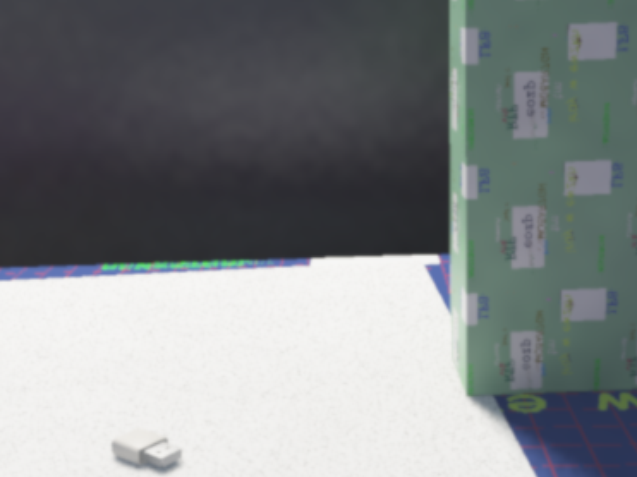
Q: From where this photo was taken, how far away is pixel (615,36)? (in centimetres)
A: 46.5 cm.
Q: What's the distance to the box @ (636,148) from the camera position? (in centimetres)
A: 47.7 cm.
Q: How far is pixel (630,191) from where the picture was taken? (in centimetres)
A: 48.2 cm.
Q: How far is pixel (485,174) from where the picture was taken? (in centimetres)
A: 48.0 cm.
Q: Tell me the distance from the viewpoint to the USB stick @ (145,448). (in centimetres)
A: 44.6 cm.
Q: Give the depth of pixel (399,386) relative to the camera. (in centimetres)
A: 52.3 cm.
